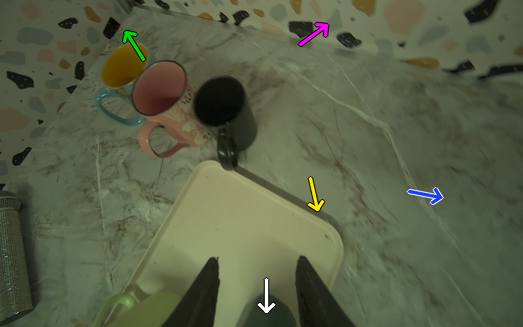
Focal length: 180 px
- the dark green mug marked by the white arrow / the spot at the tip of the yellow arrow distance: 0.150m
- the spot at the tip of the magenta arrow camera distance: 0.365m
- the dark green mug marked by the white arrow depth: 0.242m
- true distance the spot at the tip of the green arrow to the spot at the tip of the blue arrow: 0.762m
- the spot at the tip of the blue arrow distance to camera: 0.266m
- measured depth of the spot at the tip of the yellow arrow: 0.289m
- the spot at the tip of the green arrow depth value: 0.496m
